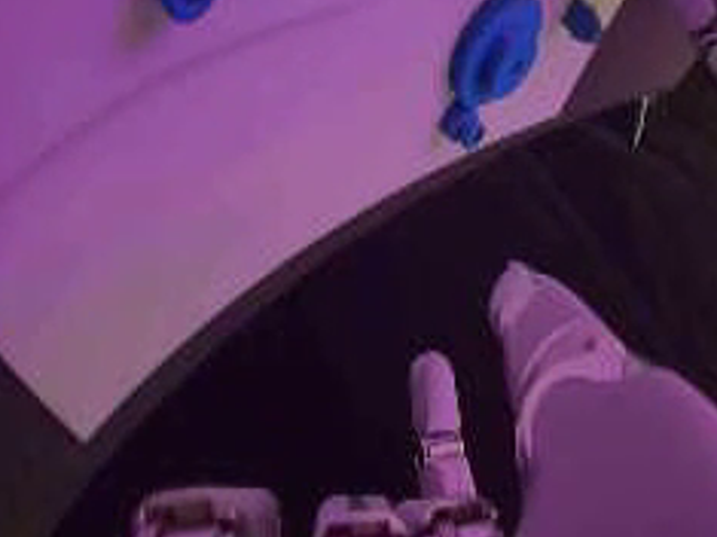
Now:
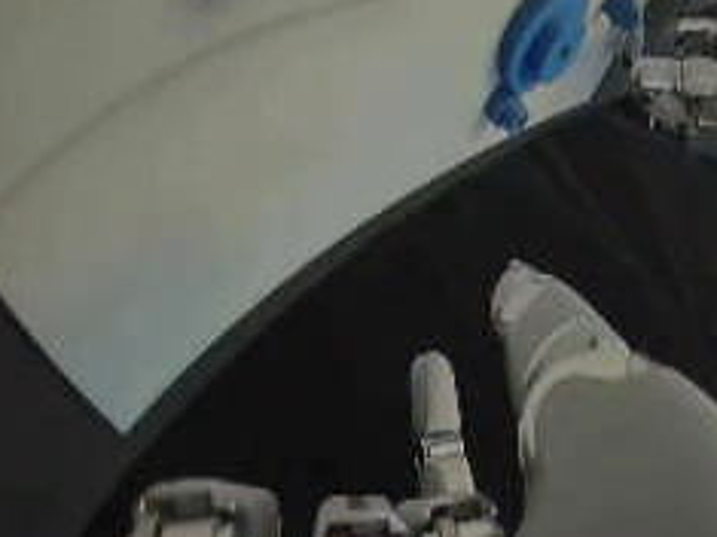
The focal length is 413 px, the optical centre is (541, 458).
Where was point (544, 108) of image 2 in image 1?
[504, 124]
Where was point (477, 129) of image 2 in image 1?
[433, 145]
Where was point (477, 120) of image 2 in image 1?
[432, 136]
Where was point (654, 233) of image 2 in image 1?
[637, 248]
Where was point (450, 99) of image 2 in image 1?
[403, 115]
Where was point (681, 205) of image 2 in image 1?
[666, 221]
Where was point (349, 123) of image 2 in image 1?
[297, 142]
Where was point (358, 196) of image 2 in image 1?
[313, 212]
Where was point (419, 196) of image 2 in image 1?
[379, 211]
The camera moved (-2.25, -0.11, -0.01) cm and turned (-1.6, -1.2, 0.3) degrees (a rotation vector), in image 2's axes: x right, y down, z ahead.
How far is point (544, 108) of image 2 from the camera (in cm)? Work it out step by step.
Same point in image 1: (504, 124)
Lens distortion: too large to triangulate
Estimated depth ≈ 27.2 cm
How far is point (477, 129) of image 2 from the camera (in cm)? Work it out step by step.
Same point in image 1: (433, 145)
Lens distortion: too large to triangulate
Estimated depth ≈ 22.4 cm
